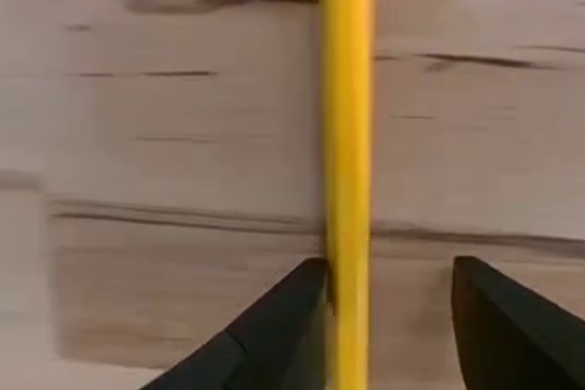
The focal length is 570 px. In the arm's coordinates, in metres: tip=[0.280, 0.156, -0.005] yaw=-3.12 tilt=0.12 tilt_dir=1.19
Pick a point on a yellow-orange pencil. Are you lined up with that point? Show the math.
Yellow-orange pencil: pixel (355, 165)
Going straight down, the gripper lands at: (398, 265)
Error right in the picture ≈ -0.008 m
Error up in the picture ≈ 0.024 m
Picture right, in the arm's axes = (cos(yaw), sin(yaw)) = (cos(-3.12), sin(-3.12)) = (-1.000, -0.022)
Picture up, in the arm's axes = (-sin(yaw), cos(yaw)) = (0.022, -1.000)
Move = error right × picture right + error up × picture up = -0.008 × (-1.000, -0.022) + 0.024 × (0.022, -1.000) = (0.009, -0.024) m
New position = tip + move = (0.280, 0.156) + (0.009, -0.024) = (0.289, 0.132) m
Length of the move = √(0.009² + (-0.024)²) = 0.026 m
Lined up (within 0.02 m)? 0.026 ≥ 0.02, so no
